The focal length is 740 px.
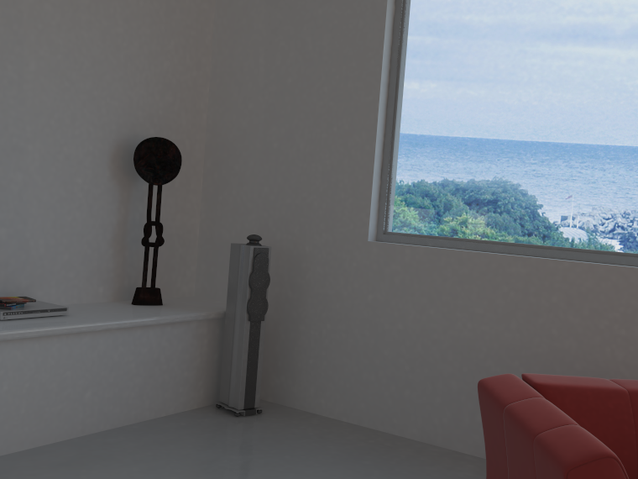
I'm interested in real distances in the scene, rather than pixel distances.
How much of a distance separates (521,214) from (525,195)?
116 mm

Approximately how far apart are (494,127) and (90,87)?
2.55 meters

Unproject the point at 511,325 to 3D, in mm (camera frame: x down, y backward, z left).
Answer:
(494, -4281, -1106)

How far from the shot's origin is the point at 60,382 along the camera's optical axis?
13.2 ft

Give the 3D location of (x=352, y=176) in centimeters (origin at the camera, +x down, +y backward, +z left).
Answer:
(-42, -491, -22)

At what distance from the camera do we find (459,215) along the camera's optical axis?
4.61 m

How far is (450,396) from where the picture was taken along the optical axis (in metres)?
4.49

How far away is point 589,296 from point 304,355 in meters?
1.95

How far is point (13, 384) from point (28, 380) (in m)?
0.09

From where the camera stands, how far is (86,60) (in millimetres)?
4717

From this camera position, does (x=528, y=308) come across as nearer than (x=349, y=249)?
Yes

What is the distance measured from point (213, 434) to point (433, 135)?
2281 mm

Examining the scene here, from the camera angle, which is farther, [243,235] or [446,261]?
[243,235]

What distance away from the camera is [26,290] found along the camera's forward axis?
4.49 metres

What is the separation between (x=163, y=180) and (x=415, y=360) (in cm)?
204

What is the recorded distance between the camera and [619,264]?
405 centimetres

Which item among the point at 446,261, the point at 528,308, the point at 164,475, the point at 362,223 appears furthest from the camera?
the point at 362,223

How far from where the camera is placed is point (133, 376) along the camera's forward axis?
447 centimetres

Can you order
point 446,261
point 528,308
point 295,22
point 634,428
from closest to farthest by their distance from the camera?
point 634,428 < point 528,308 < point 446,261 < point 295,22

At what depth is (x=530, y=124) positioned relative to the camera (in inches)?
172

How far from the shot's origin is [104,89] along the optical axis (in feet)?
15.9

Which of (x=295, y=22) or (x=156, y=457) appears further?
(x=295, y=22)

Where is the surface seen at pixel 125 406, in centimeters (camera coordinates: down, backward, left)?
(99, -443, 115)
